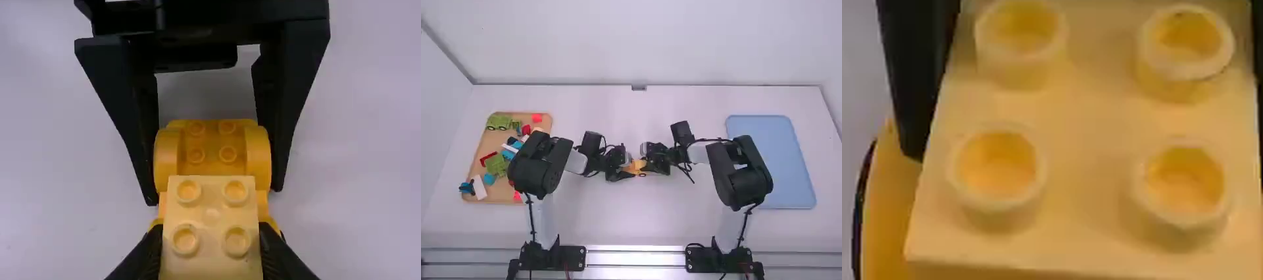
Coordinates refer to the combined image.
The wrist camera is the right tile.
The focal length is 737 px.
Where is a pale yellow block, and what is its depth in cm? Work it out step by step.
Position in the image: (1083, 252)
Edges: (926, 148), (1258, 171)
Size in the image = √((1258 − 926)² + (171 − 148)²) = 333 px
Real size ≈ 3.4 cm
Distance from the camera = focal length × real size / size in the image = 737 × 3.4 / 333 = 7.5 cm
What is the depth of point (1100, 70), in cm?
7.8
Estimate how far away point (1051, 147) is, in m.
0.075
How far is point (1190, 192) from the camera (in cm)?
7.1
